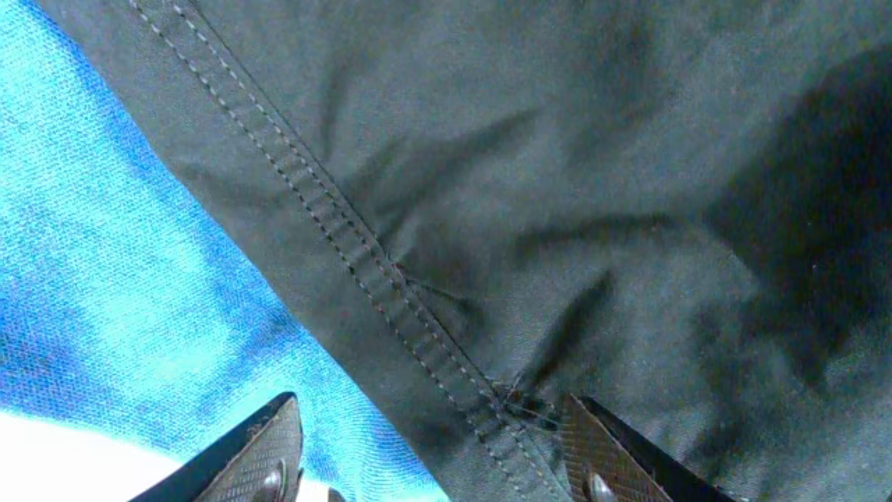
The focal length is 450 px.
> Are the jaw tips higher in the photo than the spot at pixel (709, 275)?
No.
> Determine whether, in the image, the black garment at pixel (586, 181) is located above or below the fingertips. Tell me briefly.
In the image, the black garment at pixel (586, 181) is above the fingertips.
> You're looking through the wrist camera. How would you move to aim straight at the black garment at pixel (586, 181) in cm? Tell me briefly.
Approximately 4.4 cm to the right and 3.2 cm up.
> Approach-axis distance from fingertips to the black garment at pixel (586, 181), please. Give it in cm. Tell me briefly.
Around 6.4 cm to go.
